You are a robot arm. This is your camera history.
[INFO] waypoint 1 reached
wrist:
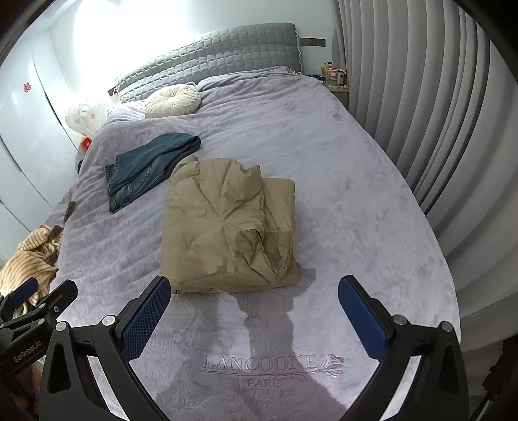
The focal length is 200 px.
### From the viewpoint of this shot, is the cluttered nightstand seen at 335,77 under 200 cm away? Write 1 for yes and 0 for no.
1

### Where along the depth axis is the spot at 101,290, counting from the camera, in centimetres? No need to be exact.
Relative to the camera, the spot at 101,290 sits at a depth of 42 cm.

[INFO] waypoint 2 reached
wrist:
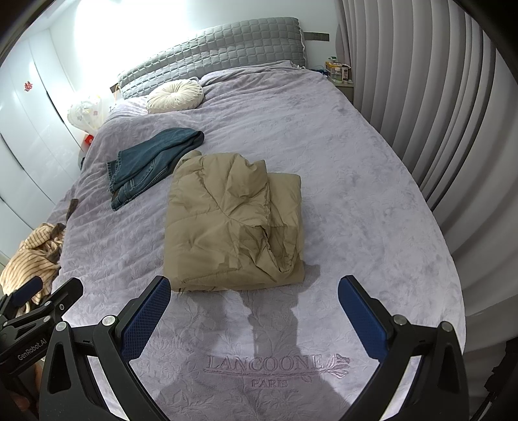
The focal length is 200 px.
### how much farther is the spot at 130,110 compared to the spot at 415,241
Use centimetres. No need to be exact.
From the camera, the spot at 130,110 is more distant than the spot at 415,241 by 56 cm.

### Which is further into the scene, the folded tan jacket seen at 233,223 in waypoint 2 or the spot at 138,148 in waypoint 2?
Out of the folded tan jacket seen at 233,223 in waypoint 2 and the spot at 138,148 in waypoint 2, the one further from the camera is the spot at 138,148 in waypoint 2.

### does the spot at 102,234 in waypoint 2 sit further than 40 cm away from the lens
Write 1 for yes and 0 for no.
1

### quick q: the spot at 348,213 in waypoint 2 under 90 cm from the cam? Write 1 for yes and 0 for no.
1

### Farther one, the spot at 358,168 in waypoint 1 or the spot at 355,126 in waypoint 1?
Of the spot at 358,168 in waypoint 1 and the spot at 355,126 in waypoint 1, the one sitting further away is the spot at 355,126 in waypoint 1.

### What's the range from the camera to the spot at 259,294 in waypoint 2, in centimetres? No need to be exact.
From where the picture was taken, the spot at 259,294 in waypoint 2 is about 38 cm away.

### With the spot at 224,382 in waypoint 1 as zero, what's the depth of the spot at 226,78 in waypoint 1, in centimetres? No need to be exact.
Relative to the camera, the spot at 226,78 in waypoint 1 is deeper than the spot at 224,382 in waypoint 1 by 82 cm.

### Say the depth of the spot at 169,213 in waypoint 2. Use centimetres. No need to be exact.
The estimated depth of the spot at 169,213 in waypoint 2 from the camera is 42 cm.

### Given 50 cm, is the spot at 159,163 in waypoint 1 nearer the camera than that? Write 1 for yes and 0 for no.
0

